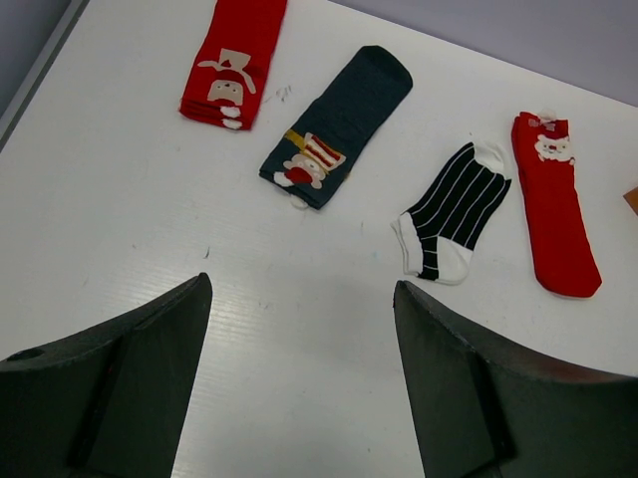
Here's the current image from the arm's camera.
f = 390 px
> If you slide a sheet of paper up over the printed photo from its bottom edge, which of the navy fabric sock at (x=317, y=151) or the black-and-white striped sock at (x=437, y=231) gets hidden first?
the black-and-white striped sock
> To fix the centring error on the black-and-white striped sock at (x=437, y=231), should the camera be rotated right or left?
right
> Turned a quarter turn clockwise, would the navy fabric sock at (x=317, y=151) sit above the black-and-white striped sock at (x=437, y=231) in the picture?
yes
